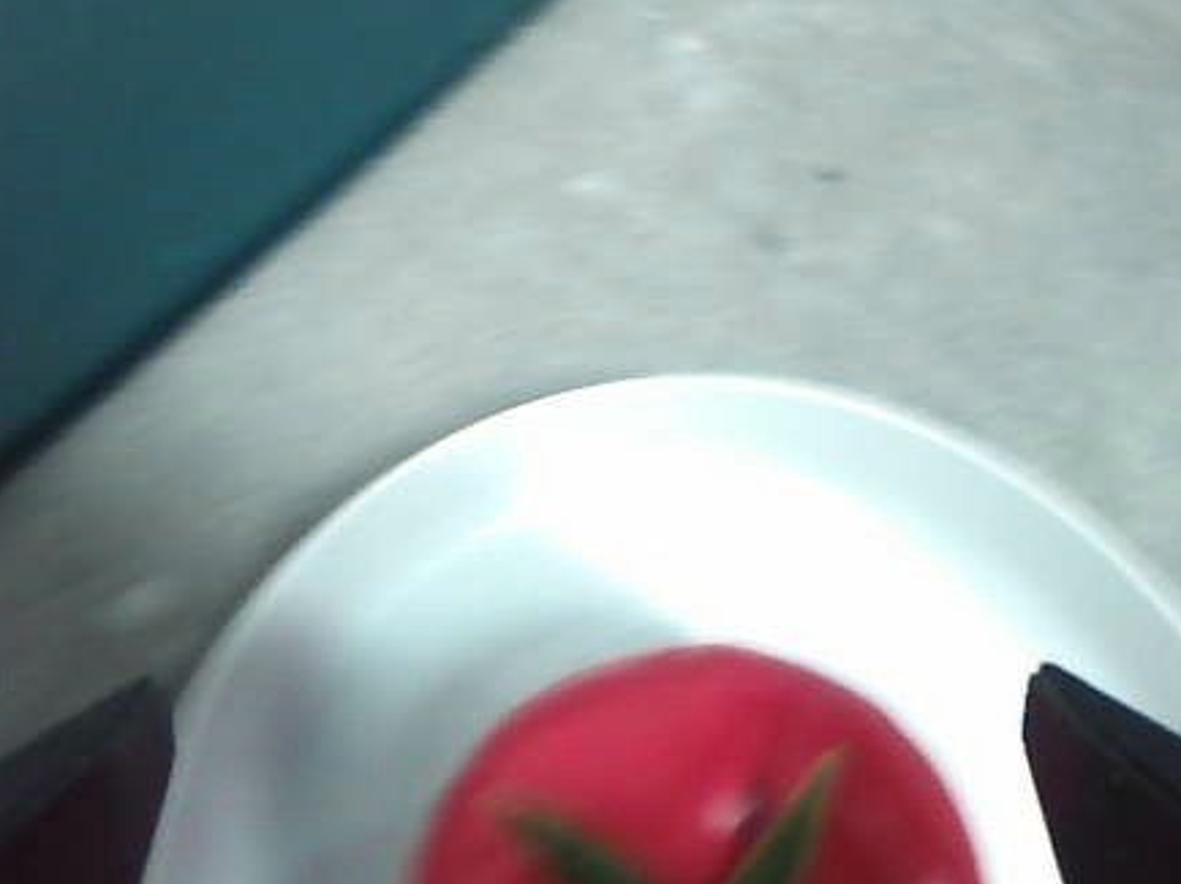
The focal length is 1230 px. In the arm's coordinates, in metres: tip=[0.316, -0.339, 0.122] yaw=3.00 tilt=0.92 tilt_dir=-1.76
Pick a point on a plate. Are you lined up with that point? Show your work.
Plate: at (610, 520)
Spot straight below the gripper: (592, 801)
Gap right in the picture ≈ 0.006 m
Gap up in the picture ≈ 0.063 m
Picture right, in the arm's axes = (cos(yaw), sin(yaw)) = (cos(3.00), sin(3.00)) = (-0.990, 0.141)
Picture up, in the arm's axes = (-sin(yaw), cos(yaw)) = (-0.141, -0.990)
Move = gap right × picture right + gap up × picture up = 0.006 × (-0.990, 0.141) + 0.063 × (-0.141, -0.990) = (-0.015, -0.062) m
Goal = tip + move = (0.316, -0.339) + (-0.015, -0.062) = (0.301, -0.401) m
Distance to move = √((-0.015)² + (-0.062)²) = 0.064 m
Lined up (within 0.02 m)? 0.064 ≥ 0.02, so no
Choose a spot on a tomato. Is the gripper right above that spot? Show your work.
Tomato: at (697, 871)
Spot straight below the gripper: (592, 801)
Gap right in the picture ≈ 0.013 m
Gap up in the picture ≈ -0.008 m
Picture right, in the arm's axes = (cos(yaw), sin(yaw)) = (cos(3.00), sin(3.00)) = (-0.990, 0.141)
Picture up, in the arm's axes = (-sin(yaw), cos(yaw)) = (-0.141, -0.990)
Move = gap right × picture right + gap up × picture up = 0.013 × (-0.990, 0.141) + (-0.008) × (-0.141, -0.990) = (-0.012, 0.010) m
Goal = tip + move = (0.316, -0.339) + (-0.012, 0.010) = (0.304, -0.329) m
Distance to move = √((-0.012)² + 0.010²) = 0.016 m
Lined up (within 0.02 m)? 0.016 < 0.02, so yes
